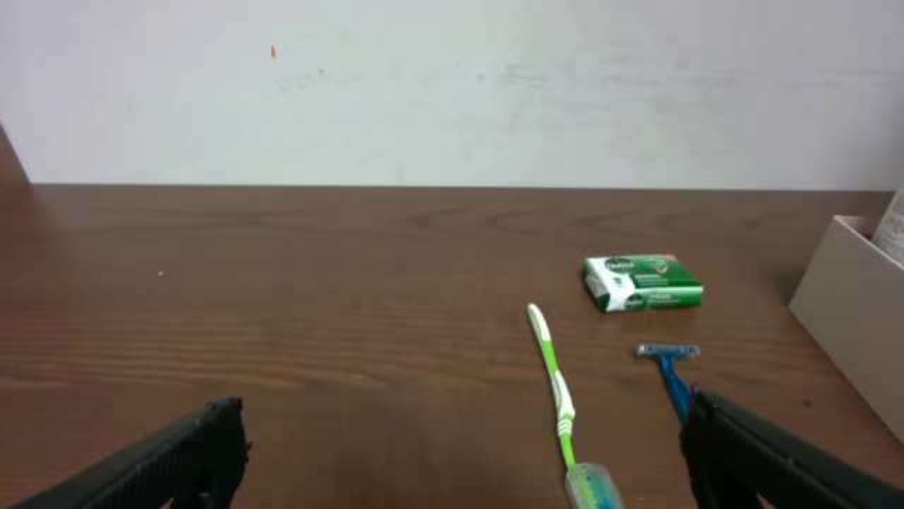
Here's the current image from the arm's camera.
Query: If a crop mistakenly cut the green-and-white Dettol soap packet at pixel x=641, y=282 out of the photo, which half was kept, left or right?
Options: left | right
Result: left
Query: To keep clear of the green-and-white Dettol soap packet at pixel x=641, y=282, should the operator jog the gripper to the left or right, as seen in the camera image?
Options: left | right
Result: left
